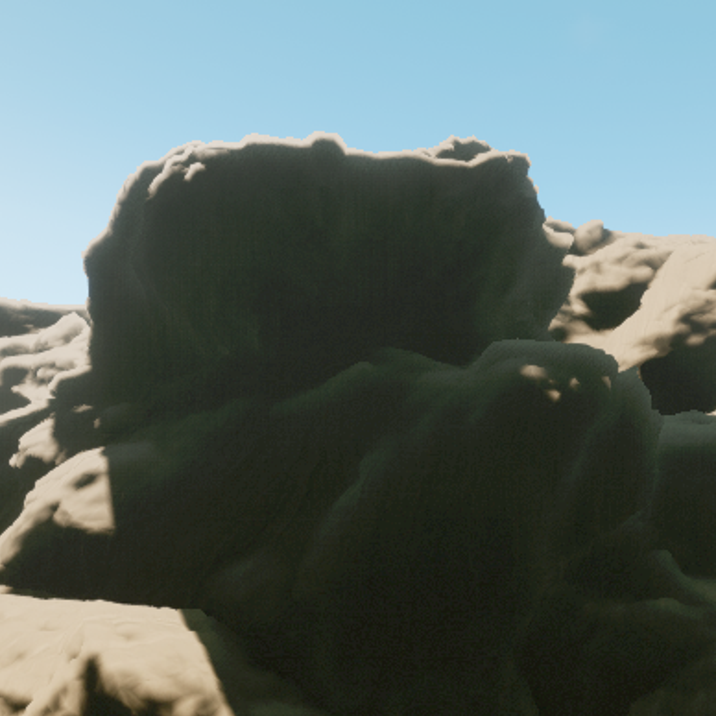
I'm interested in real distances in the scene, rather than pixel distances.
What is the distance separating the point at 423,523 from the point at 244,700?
11.4 metres

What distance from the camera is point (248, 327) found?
161 feet

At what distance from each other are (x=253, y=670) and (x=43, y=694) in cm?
926

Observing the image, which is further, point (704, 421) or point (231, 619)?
point (704, 421)

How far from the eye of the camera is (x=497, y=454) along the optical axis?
30200mm

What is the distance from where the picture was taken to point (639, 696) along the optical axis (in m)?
26.2

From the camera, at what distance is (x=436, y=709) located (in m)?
27.8

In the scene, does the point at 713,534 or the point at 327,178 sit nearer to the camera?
the point at 713,534

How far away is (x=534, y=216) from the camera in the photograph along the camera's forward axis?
5596 centimetres

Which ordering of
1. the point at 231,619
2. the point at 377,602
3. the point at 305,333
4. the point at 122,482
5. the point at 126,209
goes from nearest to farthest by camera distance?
the point at 377,602 → the point at 231,619 → the point at 122,482 → the point at 305,333 → the point at 126,209

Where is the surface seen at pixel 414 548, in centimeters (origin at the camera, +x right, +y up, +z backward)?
(299, -987, -2998)

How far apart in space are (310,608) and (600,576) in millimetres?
17381

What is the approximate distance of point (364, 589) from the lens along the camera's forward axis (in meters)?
31.6

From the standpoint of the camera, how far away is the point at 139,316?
51.8 m

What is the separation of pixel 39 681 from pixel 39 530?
16.2 m

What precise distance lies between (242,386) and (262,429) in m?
6.14

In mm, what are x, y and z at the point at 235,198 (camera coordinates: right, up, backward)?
(-8985, 12019, -46795)

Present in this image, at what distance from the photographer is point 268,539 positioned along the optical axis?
37.3m

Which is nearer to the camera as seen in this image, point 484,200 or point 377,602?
point 377,602

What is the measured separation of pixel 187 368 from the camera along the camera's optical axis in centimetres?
5255

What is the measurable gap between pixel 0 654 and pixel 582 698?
26831 mm

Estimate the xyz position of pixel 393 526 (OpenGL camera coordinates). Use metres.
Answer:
(2.01, -8.98, -31.01)

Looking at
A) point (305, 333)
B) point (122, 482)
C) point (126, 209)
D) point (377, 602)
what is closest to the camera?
point (377, 602)
